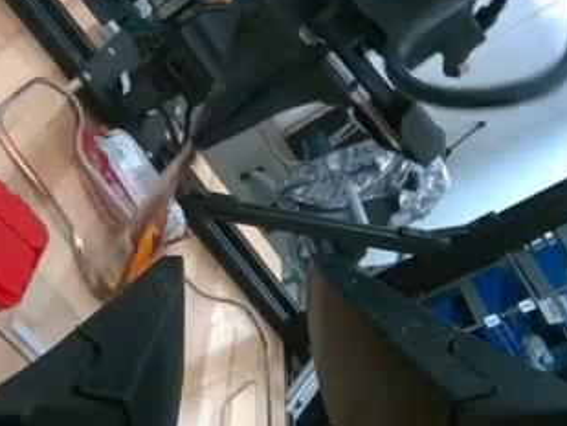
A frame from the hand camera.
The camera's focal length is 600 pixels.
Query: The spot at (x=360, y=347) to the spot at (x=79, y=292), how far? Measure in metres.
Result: Just about 0.406 m.
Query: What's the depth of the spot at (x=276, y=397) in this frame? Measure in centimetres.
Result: Maybe 67.9 cm.
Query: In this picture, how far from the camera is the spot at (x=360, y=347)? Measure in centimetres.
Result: 8.4 cm from the camera.
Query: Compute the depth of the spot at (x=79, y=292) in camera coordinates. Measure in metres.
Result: It's roughly 0.450 m from the lens.
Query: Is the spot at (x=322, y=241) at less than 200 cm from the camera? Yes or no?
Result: yes
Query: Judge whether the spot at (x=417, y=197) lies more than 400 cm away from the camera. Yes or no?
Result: no
